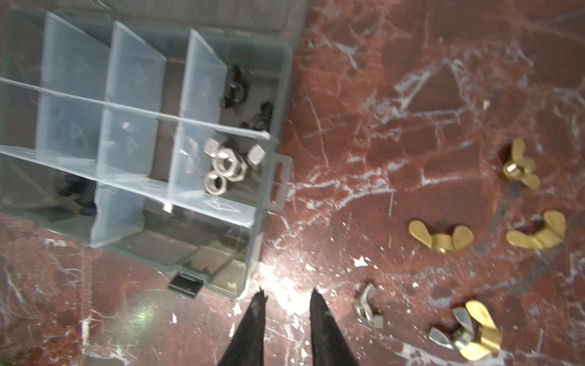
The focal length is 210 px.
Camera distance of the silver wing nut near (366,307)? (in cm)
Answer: About 18.8 centimetres from the camera.
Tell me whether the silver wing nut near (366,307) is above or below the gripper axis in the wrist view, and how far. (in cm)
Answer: That's 9.2 centimetres down, gripper frame.
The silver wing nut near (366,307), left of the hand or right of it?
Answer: Pretty sure it's right.
